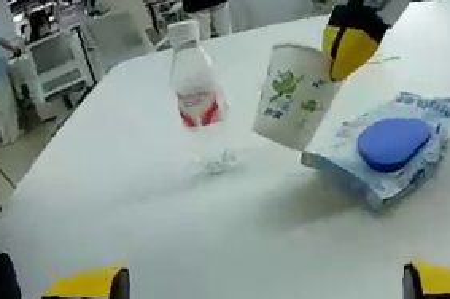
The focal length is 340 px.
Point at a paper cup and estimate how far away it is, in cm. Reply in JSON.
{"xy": [296, 94], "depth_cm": 28.5}
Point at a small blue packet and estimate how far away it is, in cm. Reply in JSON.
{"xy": [377, 188], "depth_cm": 29.9}
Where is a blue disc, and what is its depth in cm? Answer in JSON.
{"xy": [391, 140], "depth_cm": 36.5}
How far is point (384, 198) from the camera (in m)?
0.28
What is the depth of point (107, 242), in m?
0.31
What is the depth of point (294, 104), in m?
0.29
